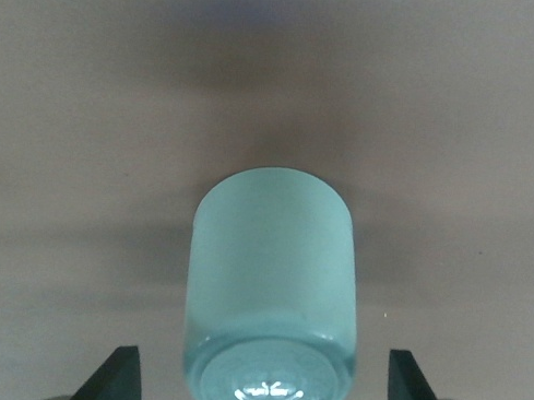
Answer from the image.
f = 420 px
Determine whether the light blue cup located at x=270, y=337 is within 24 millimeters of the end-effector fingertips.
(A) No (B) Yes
A
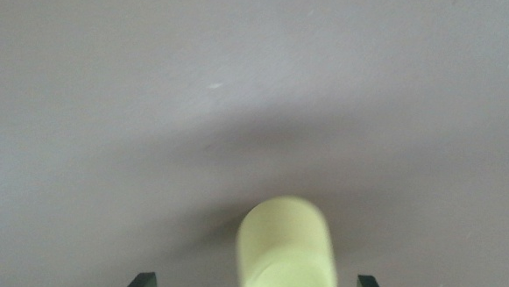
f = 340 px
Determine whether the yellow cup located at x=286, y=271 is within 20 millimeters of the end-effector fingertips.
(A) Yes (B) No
B
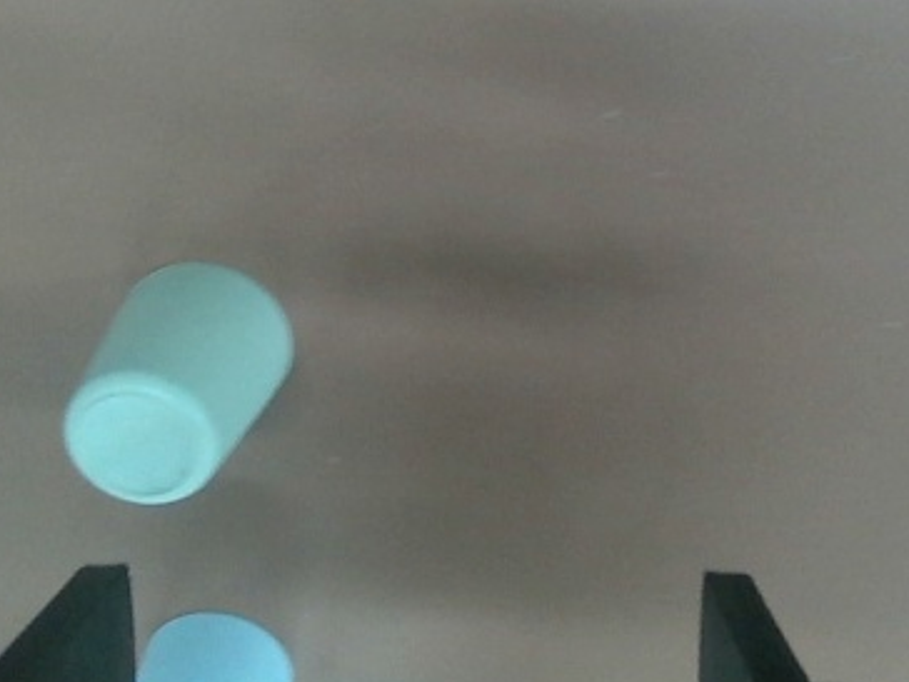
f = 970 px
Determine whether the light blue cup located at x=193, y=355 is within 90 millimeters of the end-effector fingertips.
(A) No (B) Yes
A
